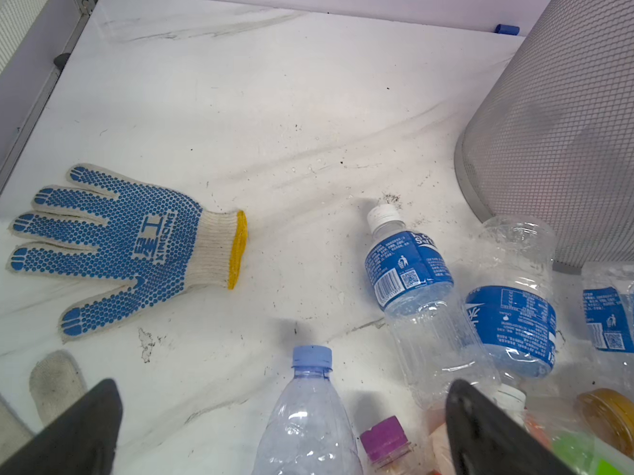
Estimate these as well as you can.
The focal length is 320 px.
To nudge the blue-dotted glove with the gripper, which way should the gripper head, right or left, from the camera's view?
Left.
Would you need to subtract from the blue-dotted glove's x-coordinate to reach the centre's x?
No.
